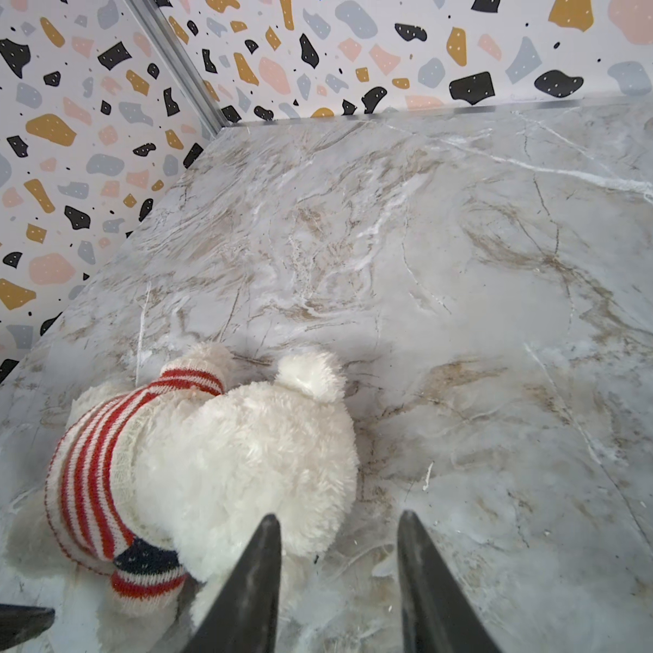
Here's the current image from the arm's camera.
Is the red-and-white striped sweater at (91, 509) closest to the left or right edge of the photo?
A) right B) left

B

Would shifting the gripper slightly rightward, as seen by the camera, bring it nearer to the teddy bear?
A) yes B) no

B

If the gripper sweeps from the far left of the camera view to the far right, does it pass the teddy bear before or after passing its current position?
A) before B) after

A

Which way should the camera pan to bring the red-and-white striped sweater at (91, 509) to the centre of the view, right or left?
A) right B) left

B

